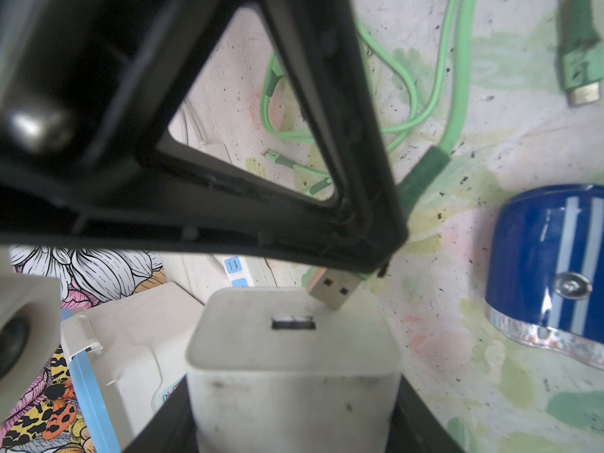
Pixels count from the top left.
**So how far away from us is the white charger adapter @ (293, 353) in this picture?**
around 6.7 cm

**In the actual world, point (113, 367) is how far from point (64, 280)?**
around 29.1 cm

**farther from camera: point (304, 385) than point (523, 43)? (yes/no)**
no

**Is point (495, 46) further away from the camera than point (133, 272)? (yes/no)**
no

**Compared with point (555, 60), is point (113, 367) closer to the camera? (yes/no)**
no

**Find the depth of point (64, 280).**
around 47.9 cm

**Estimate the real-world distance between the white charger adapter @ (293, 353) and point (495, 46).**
around 15.9 cm

